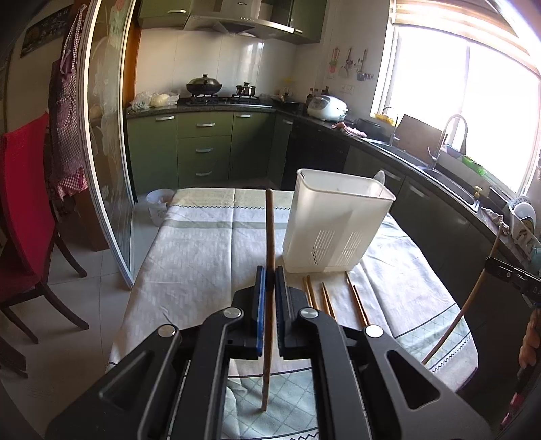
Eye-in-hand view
d(the spot at (347, 86), the spot at (251, 219)) (m): 1.83
the spot at (286, 135)-the spot at (138, 220) closer to camera: spot at (138, 220)
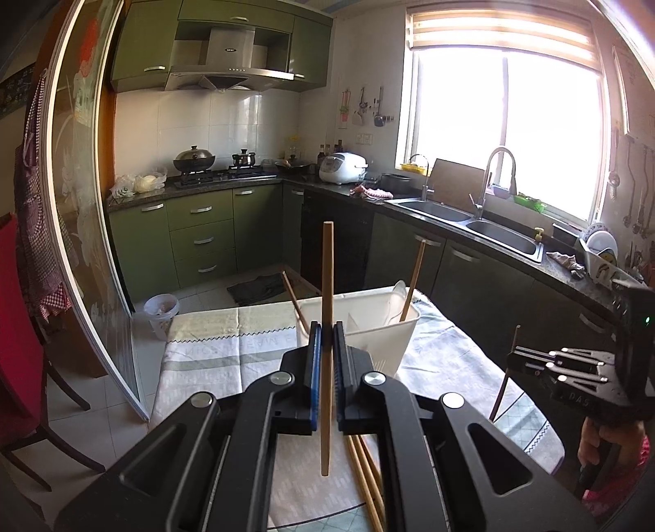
d(the spot at (338, 72), the spot at (290, 143)) (m): 0.85
the spot at (225, 263)-the spot at (153, 301) closer to camera: spot at (153, 301)
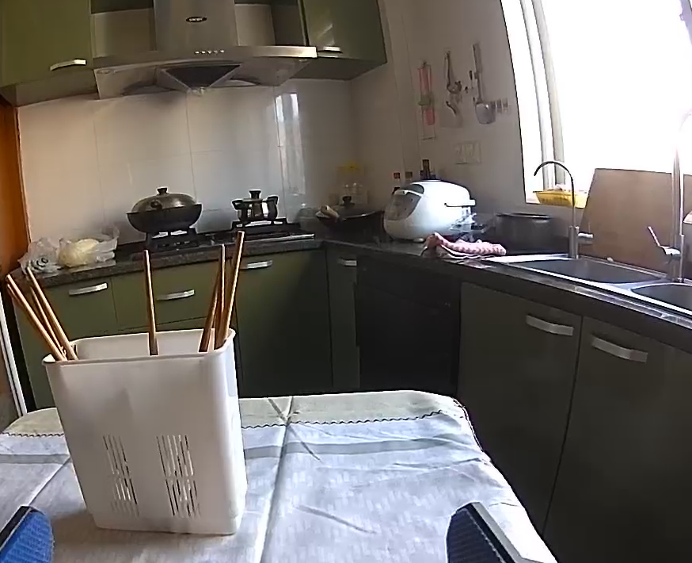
d(the spot at (473, 142), the spot at (446, 227)) (m): 0.47
the spot at (383, 177)-the spot at (381, 543) closer to camera: spot at (381, 543)
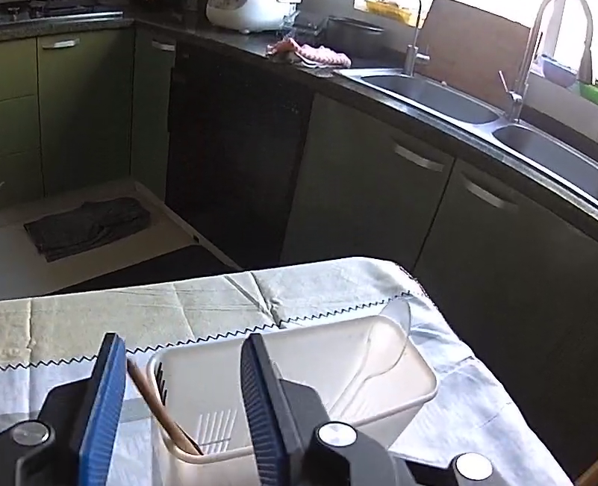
d(the spot at (79, 481), the spot at (268, 278)) (m): 0.46
the spot at (14, 201)-the spot at (268, 278) closer to camera: spot at (268, 278)
